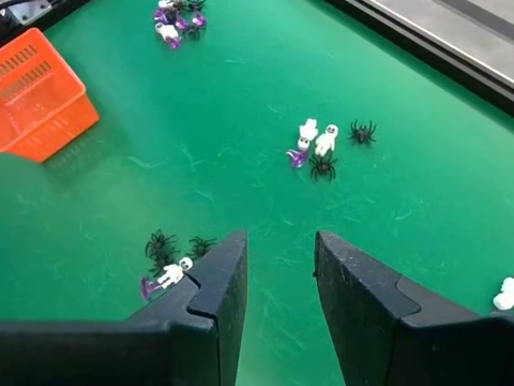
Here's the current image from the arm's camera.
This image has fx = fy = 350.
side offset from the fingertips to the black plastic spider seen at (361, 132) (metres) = right: 0.102
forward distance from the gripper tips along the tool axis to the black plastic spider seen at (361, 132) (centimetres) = 27.1
